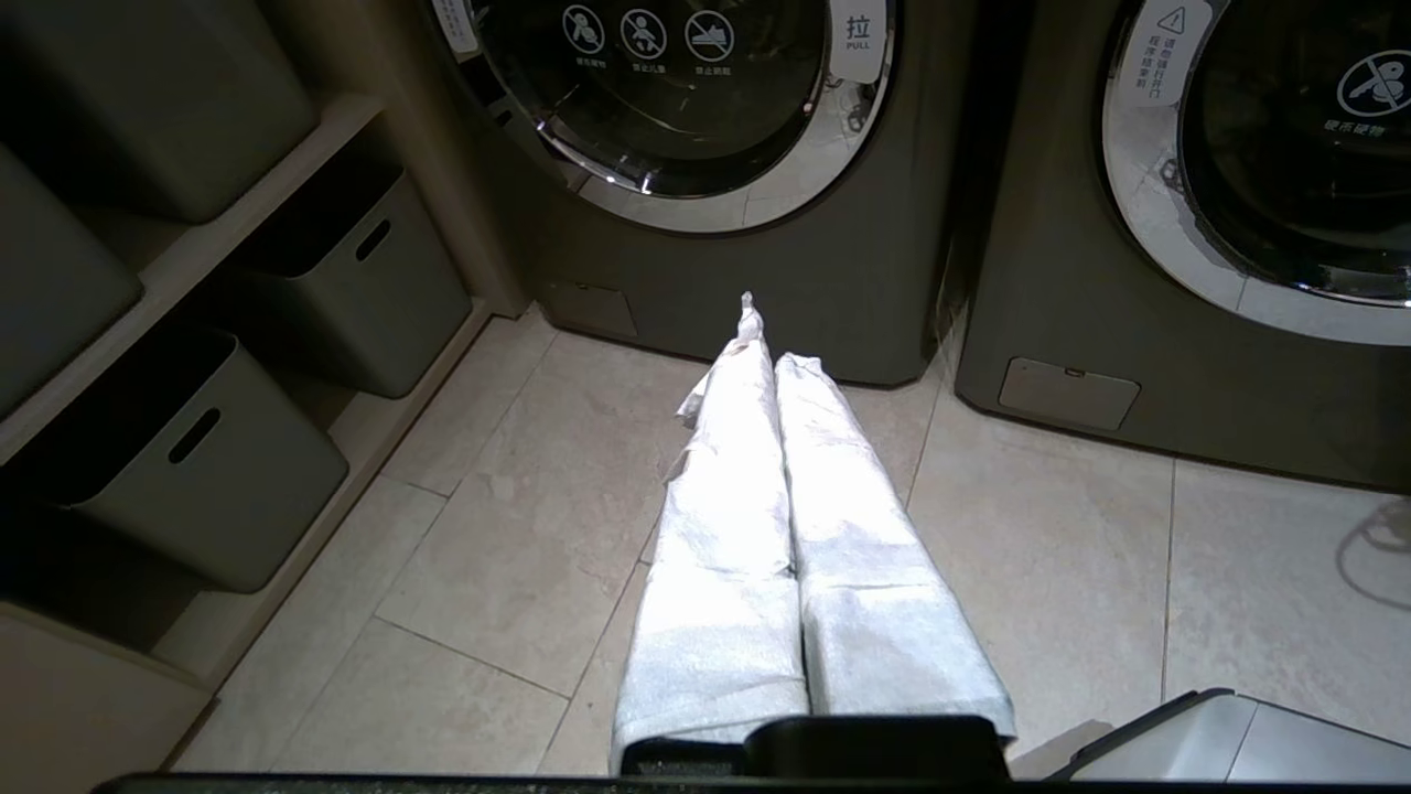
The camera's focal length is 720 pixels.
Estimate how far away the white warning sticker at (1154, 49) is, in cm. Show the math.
True size ≈ 5.7 cm
Opposite edges: (1129, 39), (1191, 63)
Apparent size = √((1191 − 1129)² + (63 − 39)²) = 66 px
Depth = focal length × true size / apparent size = 720 × 5.7 / 66 = 62.2 cm
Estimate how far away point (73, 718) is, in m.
0.86
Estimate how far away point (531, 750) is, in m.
0.93
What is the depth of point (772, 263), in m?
0.99
